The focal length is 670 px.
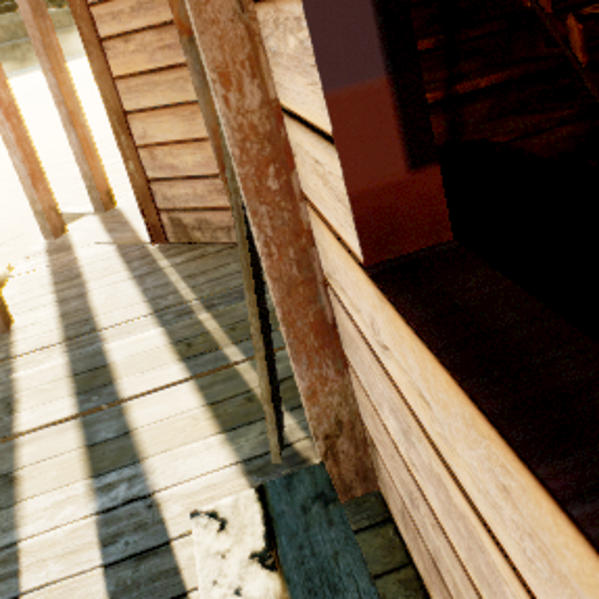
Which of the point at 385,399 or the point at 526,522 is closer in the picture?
the point at 526,522

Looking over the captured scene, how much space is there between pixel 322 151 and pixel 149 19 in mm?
3589

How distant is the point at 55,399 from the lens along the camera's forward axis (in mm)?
3608

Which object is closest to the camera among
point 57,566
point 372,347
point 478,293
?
point 478,293

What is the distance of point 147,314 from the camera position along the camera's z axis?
4.30 metres

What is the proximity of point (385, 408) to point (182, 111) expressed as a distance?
140 inches

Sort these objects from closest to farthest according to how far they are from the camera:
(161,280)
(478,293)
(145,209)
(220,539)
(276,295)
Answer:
(478,293), (220,539), (276,295), (161,280), (145,209)

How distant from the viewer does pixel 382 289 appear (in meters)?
1.27

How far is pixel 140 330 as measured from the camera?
13.6 ft

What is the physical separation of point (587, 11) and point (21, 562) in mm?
6379

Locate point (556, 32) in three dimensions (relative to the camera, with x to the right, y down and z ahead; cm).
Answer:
(123, -129, 304)

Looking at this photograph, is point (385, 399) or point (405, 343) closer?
point (405, 343)

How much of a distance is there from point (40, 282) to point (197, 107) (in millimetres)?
1979

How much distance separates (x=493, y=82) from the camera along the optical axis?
9.95ft

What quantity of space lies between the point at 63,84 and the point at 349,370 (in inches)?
213

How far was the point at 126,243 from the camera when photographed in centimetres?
581

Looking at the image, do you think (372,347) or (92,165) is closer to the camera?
(372,347)

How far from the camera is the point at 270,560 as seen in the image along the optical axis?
1660mm

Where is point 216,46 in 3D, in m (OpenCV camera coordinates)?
(-0.23, -0.69, 1.74)

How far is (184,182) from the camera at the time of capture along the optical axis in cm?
504

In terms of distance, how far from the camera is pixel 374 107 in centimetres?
126

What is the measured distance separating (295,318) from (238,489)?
85 cm

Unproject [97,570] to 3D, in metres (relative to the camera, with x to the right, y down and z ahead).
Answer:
(-0.69, 0.91, 2.44)
